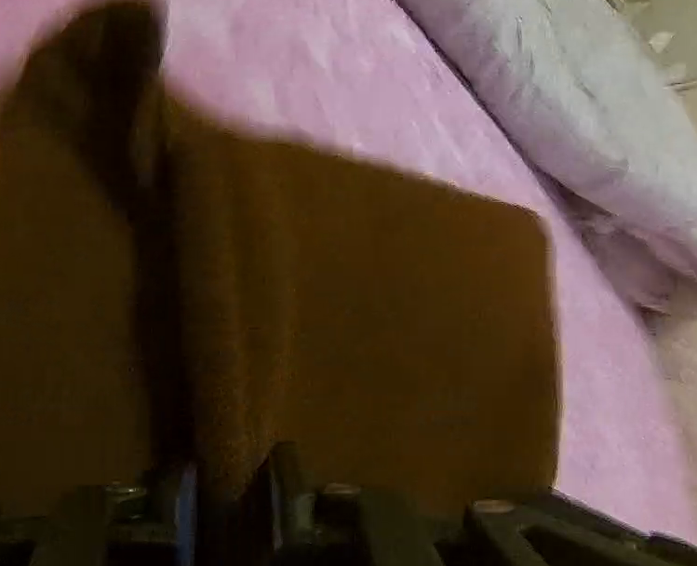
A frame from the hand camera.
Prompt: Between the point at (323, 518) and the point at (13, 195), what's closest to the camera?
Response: The point at (323, 518)

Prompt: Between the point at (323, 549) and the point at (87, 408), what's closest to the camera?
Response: The point at (323, 549)

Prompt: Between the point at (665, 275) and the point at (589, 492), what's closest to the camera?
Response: The point at (589, 492)

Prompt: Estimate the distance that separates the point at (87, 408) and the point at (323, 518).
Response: 0.068 metres

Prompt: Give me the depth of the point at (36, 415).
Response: 0.136 metres

